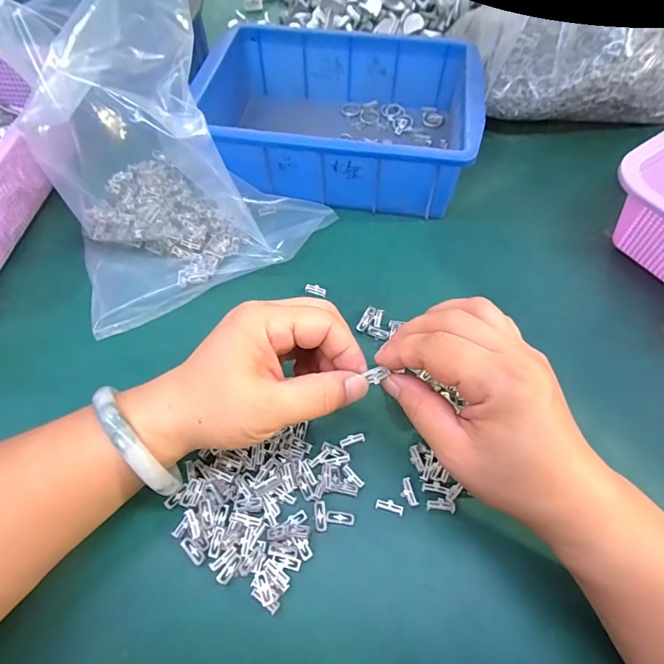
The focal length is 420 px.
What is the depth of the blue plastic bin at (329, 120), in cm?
39.7
